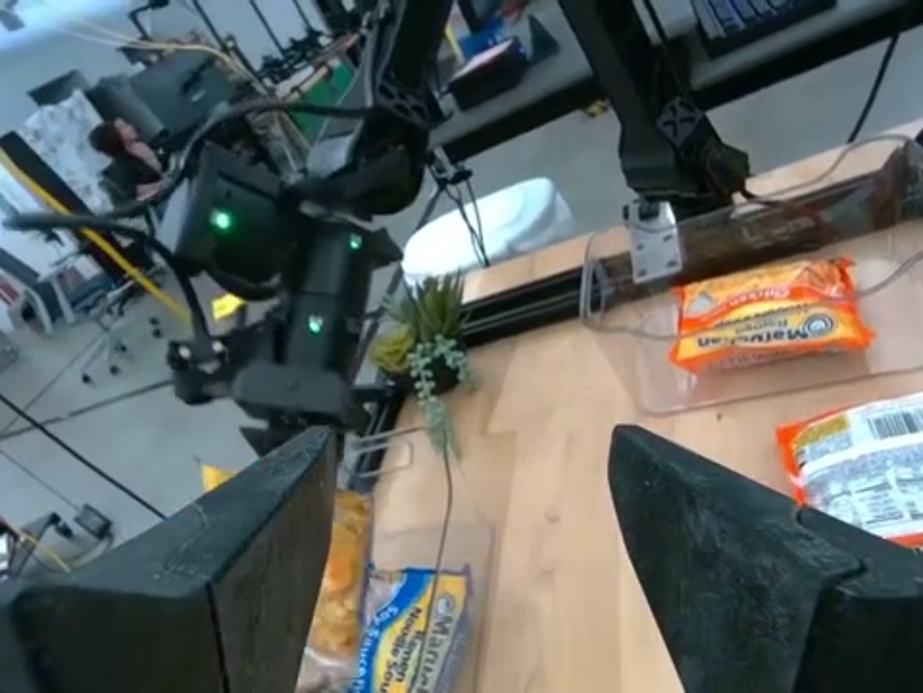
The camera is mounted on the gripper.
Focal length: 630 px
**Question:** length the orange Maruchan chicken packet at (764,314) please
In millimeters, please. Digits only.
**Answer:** 135

